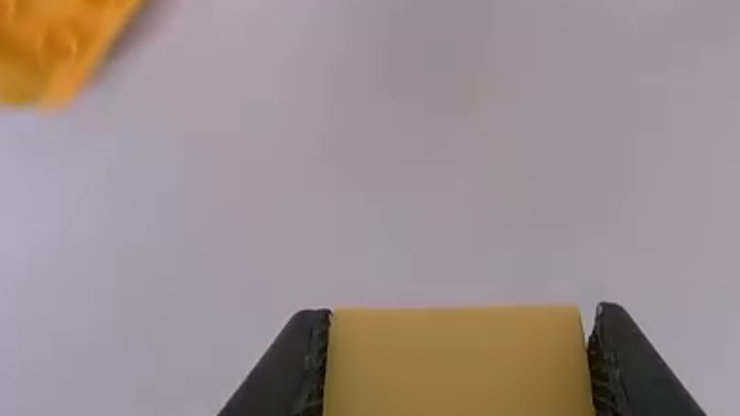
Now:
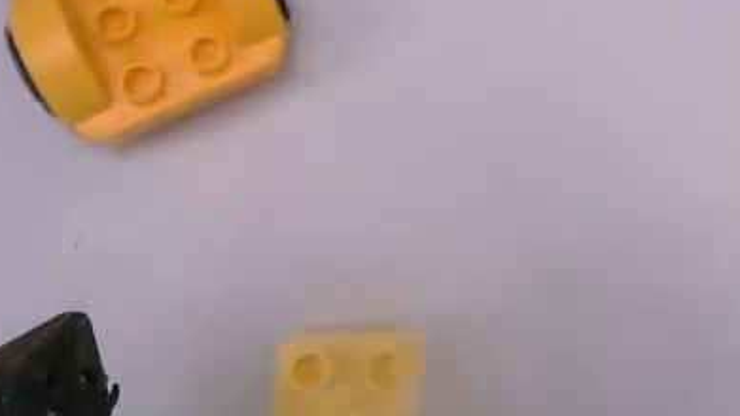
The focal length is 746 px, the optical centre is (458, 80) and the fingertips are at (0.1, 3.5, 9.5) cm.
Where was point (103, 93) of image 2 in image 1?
[36, 71]
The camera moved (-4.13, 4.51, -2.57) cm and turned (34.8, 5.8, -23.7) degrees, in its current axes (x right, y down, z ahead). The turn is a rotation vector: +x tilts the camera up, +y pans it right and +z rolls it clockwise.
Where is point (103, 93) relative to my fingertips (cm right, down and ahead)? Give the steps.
In image 1: (36, 71)
Lens distortion: small
Without the rotation = (36, 71) rotated by (-34.8, -5.8, 23.7) degrees = (-184, 341)
Disparity in x = -184 − 103 = -287 px
Pixels from centre = -184 − 458 = -642 px
Depth = (focal length × move right − pixels from centre × move ahead) / disparity = (746 × (-4.13) − (-642) × (-2.57)) / (-287) = (-3080.98 − 1649.94) / (-287) = -4730.92 / (-287) = 16.5 cm
Right of the camera = (x − centre x) × depth / focal length = (103 − 458) × 16.5 / 746 = -7.9 cm
Down from the camera = (y − centre y) × depth / focal length = (93 − 80) × 16.5 / 746 = 0.3 cm
Offset = (right, down, depth) − fingertips = (-7.9, 0.3, 16.5) − (0.1, 3.5, 9.5) = (-8.0, -3.2, 7.0) cm
Is that point where the fingertips would close? no
